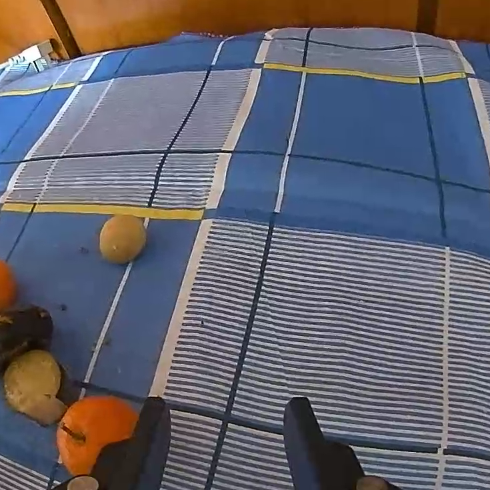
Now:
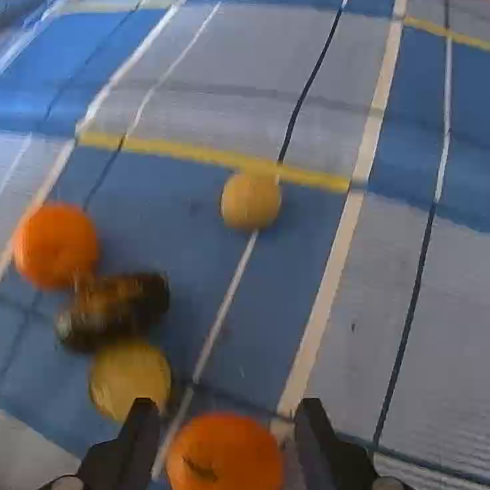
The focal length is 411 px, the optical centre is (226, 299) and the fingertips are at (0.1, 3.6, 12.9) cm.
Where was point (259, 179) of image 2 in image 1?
[125, 222]
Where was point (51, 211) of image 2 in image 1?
out of view
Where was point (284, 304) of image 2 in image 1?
[150, 314]
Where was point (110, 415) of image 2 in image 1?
[25, 415]
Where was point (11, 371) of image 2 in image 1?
out of view
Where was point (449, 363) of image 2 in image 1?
[291, 341]
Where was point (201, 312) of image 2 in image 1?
[89, 329]
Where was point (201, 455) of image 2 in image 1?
[74, 424]
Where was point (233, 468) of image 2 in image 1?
[97, 432]
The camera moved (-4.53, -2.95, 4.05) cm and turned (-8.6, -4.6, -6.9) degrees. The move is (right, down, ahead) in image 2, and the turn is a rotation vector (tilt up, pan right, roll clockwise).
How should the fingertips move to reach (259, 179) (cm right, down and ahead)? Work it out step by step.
Same point in image 1: (125, 222)
Lens distortion: small
Without the rotation = (125, 222) rotated by (8.6, 4.6, 6.9) degrees = (170, 148)
Disparity in x = 170 - 259 = -89 px
Pixels from centre = 170 - 226 = -56 px
Depth = (focal length * move right - pixels from centre * move ahead) / disparity = (411 * (-4.53) - (-56) * 4.05) / (-89) = (-1861.83 - (-226.8)) / (-89) = -1635.03 / (-89) = 18.4 cm
Right of the camera ≈ 1.5 cm
Down from the camera ≈ -5.5 cm
From the fingertips = (right, down, depth) - fingertips = (1.5, -5.5, 18.4) - (0.1, 3.6, 12.9) = (1.4, -9.1, 5.5) cm
Would the fingertips close on that exact spot? no
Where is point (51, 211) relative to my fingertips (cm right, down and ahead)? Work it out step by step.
Same point in image 1: out of view, so can't triangulate
Estimated depth ≈ 17.1 cm
Right of the camera ≈ -7.9 cm
Down from the camera ≈ -4.0 cm
From the fingertips = (right, down, depth) - fingertips = (-7.9, -4.0, 17.1) - (0.1, 3.6, 12.9) = (-8.0, -7.6, 4.2) cm
Would the fingertips close on that exact spot? no
